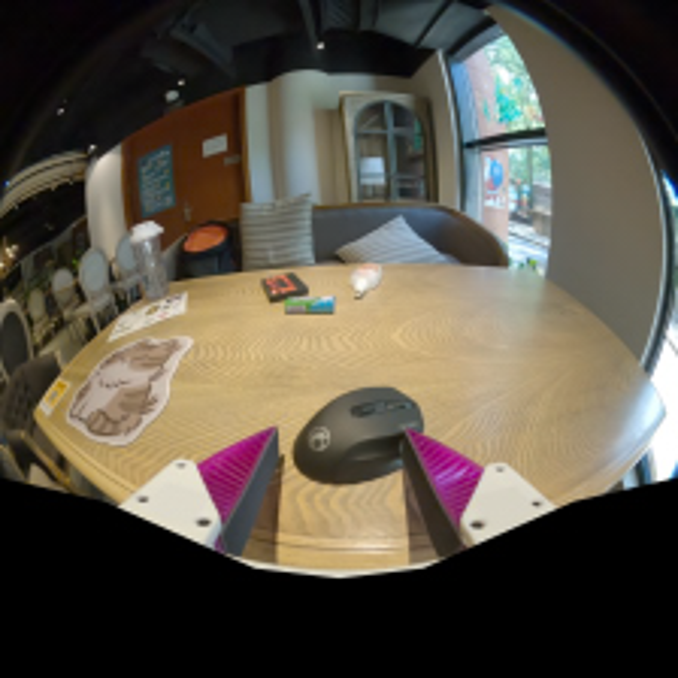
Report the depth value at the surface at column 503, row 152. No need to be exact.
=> 1.2 m
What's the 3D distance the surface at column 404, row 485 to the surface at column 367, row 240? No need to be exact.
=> 1.3 m
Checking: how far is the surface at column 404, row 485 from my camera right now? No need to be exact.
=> 0.2 m
